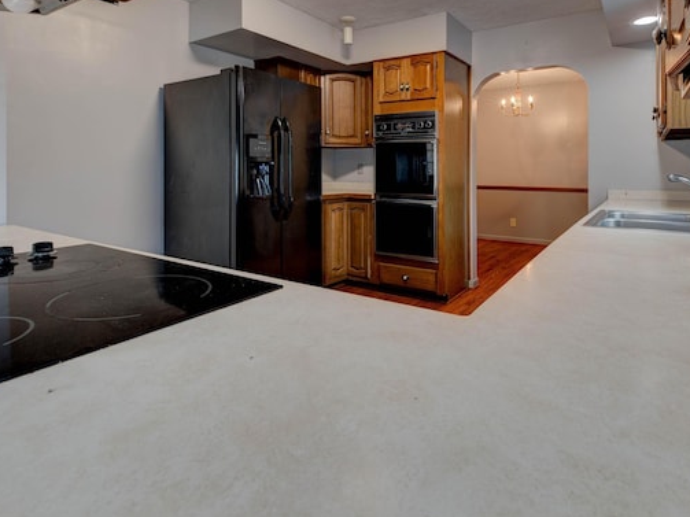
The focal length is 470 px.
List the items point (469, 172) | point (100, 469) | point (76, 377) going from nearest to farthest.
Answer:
1. point (100, 469)
2. point (76, 377)
3. point (469, 172)

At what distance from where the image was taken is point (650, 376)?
0.51m

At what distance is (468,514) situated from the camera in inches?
12.3

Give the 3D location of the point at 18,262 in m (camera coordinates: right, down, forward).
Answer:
(-0.79, 0.01, 1.21)

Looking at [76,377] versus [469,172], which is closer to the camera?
[76,377]

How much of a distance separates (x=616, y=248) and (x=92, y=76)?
2.93m

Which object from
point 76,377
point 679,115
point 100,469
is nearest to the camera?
point 100,469

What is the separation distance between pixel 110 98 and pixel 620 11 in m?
3.04

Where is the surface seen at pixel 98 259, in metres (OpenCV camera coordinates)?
(-0.62, 0.00, 1.23)

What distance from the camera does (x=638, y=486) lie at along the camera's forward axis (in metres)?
0.33

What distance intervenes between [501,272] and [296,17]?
3119mm

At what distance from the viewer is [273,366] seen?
57 centimetres

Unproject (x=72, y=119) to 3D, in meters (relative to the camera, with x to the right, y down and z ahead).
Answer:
(-1.55, -0.79, 2.81)

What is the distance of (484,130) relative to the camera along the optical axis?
6.92 metres

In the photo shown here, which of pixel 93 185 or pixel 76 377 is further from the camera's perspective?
pixel 93 185

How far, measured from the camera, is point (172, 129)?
3.16m

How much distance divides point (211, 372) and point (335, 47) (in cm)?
378

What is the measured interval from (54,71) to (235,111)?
977 mm

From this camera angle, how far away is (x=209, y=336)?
0.68 meters

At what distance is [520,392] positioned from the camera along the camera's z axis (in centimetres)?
48

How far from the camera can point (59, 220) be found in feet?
9.24

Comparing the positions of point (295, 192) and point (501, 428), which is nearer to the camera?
point (501, 428)

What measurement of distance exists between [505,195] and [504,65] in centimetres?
325
